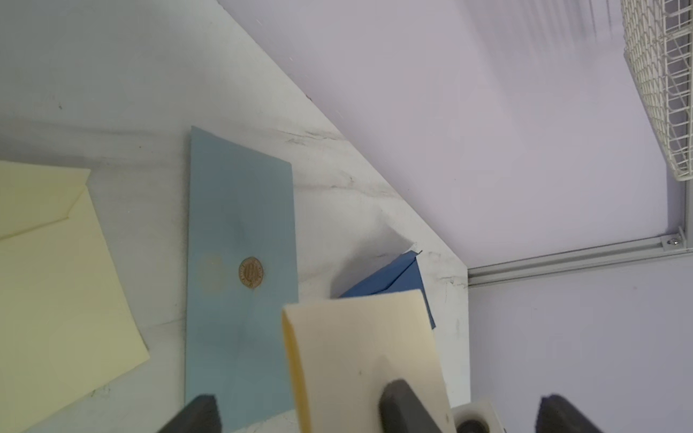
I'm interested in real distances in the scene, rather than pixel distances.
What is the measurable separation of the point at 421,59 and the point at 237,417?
14.54 inches

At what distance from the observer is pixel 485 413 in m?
0.20

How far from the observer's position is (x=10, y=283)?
0.21 m

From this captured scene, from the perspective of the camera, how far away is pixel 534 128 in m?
0.45

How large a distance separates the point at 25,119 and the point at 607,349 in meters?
0.77

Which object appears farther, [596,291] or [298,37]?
[596,291]

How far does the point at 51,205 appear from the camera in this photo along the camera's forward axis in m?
0.23

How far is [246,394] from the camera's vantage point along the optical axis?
0.977ft

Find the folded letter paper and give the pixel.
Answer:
(367, 369)

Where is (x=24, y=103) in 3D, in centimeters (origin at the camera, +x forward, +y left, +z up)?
(23.1, 18.5, 6.2)

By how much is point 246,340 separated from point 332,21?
304 mm

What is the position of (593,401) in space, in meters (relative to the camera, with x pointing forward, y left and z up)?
(0.555, -0.409, -0.285)

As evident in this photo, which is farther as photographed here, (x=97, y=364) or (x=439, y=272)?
(x=439, y=272)

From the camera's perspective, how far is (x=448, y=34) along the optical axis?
0.37 meters

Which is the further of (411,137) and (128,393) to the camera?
(411,137)

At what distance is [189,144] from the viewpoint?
30.5 cm

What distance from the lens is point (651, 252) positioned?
1.905 ft

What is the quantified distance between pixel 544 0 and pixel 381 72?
0.586ft

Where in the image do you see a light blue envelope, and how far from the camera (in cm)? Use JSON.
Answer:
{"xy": [240, 258], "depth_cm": 31.8}
